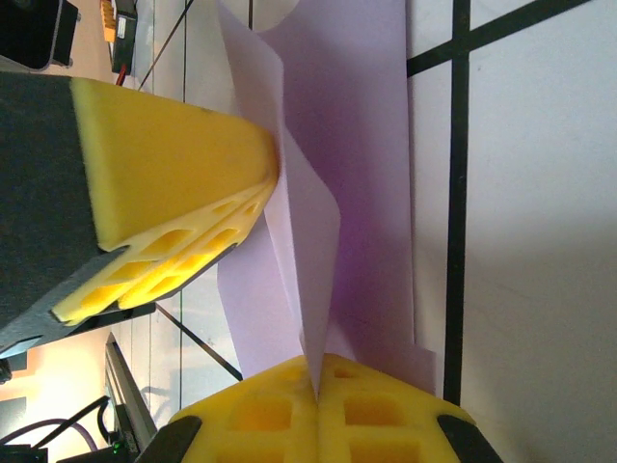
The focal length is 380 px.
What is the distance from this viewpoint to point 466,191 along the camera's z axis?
0.238 ft

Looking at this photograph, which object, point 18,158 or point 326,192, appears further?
point 326,192

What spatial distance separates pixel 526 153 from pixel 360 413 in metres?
0.055

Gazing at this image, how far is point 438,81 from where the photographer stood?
78mm

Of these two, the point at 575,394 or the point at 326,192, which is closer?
the point at 575,394

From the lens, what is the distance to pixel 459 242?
0.242ft

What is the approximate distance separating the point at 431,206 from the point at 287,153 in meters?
0.046

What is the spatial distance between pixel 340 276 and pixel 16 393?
0.702 metres

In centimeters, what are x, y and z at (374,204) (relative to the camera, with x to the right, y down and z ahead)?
(1.6, -0.8, 9.3)

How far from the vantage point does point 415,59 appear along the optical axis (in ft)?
0.273

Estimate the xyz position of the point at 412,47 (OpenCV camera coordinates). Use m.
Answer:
(0.023, -0.042, 0.084)

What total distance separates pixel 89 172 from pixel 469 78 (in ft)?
0.243

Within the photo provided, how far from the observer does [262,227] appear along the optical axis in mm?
133

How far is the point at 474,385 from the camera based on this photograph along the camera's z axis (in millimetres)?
71

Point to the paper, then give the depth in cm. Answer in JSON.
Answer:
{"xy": [362, 145], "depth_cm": 9.6}

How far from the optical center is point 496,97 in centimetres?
6.7

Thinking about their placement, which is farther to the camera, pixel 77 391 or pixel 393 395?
pixel 77 391

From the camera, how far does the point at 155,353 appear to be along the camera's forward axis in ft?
1.011
